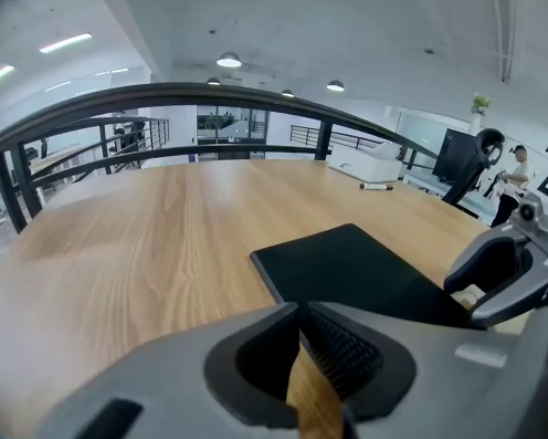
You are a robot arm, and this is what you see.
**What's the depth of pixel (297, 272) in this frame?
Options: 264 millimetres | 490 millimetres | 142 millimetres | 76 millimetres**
142 millimetres

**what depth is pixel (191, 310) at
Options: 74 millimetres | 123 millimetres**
123 millimetres

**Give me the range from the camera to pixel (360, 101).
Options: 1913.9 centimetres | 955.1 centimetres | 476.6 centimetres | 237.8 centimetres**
476.6 centimetres

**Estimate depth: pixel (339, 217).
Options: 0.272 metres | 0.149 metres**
0.272 metres

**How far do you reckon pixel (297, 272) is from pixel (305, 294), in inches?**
0.8 inches.

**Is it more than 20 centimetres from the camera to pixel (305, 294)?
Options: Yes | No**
No

